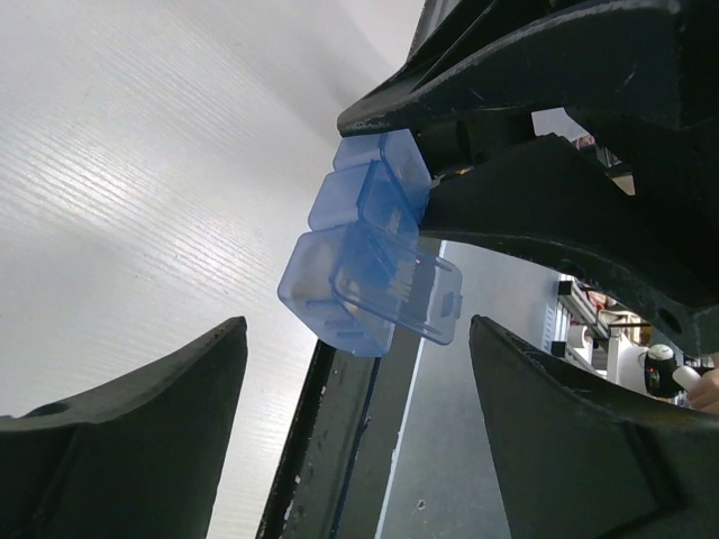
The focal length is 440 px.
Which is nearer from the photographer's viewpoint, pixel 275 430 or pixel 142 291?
pixel 142 291

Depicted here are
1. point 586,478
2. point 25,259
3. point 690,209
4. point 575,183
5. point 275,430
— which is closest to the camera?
point 586,478

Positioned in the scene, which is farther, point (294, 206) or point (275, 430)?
point (294, 206)

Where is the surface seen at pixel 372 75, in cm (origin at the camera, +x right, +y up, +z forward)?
(1.0, 21.4, 47.4)

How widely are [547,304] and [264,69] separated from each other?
643 millimetres

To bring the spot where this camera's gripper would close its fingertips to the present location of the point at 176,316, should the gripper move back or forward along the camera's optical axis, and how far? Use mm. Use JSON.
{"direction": "forward", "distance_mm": 157}

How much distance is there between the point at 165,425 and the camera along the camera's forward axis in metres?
0.087

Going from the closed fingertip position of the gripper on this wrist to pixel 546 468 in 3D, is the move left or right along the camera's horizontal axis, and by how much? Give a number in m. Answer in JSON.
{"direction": "right", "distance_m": 0.038}

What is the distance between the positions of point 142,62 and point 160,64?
12 millimetres

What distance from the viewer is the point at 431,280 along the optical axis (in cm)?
14.1

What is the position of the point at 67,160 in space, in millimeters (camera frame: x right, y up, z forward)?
(-179, 68, 263)

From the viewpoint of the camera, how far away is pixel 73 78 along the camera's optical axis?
10.54 inches

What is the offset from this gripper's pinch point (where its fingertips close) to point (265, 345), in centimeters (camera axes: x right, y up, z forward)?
(-7.8, -4.2, 20.9)

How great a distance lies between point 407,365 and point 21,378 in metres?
0.344

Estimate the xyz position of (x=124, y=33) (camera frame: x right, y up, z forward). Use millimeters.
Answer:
(-160, 161, 291)

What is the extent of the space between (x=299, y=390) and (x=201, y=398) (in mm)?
287

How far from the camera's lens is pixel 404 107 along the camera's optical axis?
135 mm

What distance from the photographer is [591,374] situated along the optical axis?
3.64 inches

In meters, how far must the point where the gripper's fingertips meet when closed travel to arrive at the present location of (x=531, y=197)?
0.075

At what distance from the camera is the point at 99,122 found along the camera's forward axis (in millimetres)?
277

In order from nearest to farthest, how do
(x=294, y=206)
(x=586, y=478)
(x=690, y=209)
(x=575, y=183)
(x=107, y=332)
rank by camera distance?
(x=586, y=478) → (x=690, y=209) → (x=575, y=183) → (x=107, y=332) → (x=294, y=206)

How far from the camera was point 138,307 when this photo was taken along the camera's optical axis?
288 millimetres

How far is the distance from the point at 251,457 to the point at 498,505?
0.436m

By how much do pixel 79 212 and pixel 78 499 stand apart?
0.252 metres

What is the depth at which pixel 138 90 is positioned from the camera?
29.5 cm

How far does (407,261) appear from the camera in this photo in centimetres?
15.2

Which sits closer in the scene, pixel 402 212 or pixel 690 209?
pixel 690 209
